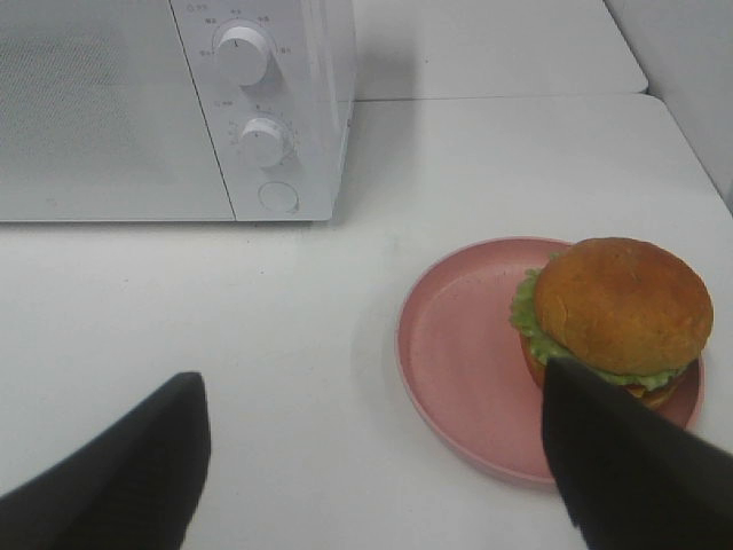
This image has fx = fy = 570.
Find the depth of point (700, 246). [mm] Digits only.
506

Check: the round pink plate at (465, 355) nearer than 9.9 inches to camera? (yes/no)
no

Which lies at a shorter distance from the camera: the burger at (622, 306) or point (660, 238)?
burger at (622, 306)

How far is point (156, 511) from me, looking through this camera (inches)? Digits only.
3.5

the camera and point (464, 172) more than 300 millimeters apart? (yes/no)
yes

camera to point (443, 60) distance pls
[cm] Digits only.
75.4

